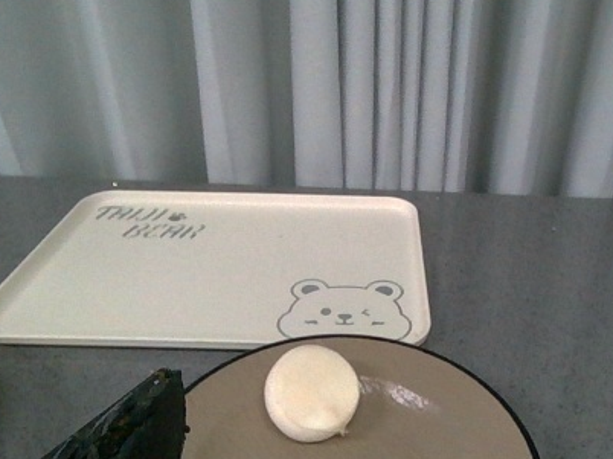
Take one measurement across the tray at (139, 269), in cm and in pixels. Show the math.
Physical size ≈ 37.7 cm
Edge pixels: (16, 266), (422, 274)
Size in pixels = √((422 - 16)² + (274 - 266)²) = 406 px
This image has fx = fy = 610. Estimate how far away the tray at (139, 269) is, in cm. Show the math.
Depth = focal length × physical size / size in pixels = 610 × 37.7 / 406 = 56.6 cm
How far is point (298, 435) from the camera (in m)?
0.36
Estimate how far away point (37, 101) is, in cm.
72.4
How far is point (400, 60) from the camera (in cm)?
65.8
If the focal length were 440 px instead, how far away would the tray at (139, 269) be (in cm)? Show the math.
Depth = focal length × physical size / size in pixels = 440 × 37.7 / 406 = 40.9 cm
